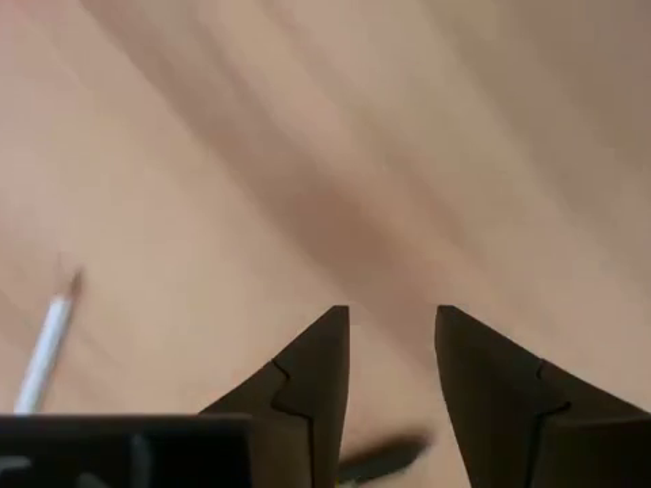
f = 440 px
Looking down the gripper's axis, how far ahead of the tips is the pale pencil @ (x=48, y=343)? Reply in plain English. Along where the gripper points, the separation between its tips and the pale pencil @ (x=48, y=343) is 0.066 m.
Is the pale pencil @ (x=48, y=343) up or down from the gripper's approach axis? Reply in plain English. To aim directly at the pale pencil @ (x=48, y=343), the end effector must shift, in its own frame, down.
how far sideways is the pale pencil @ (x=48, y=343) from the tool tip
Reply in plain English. The lateral offset of the pale pencil @ (x=48, y=343) from the gripper fingertips is 0.145 m to the left.
